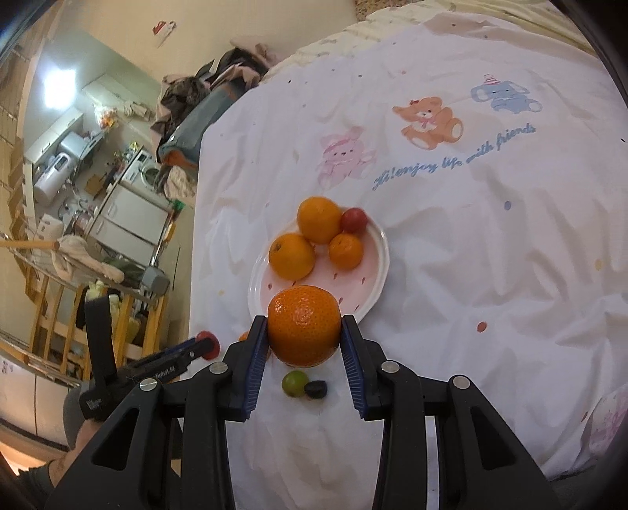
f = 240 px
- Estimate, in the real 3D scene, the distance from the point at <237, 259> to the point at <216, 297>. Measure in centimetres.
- Just about 7.3 cm.
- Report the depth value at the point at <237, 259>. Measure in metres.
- The point at <237, 259> sits about 0.398 m away.
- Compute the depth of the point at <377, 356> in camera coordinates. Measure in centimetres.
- I'd say 8.6 cm.
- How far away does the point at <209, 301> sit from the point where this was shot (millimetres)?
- Approximately 380 mm.
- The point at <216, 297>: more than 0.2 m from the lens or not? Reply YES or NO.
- YES
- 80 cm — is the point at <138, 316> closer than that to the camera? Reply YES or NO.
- NO
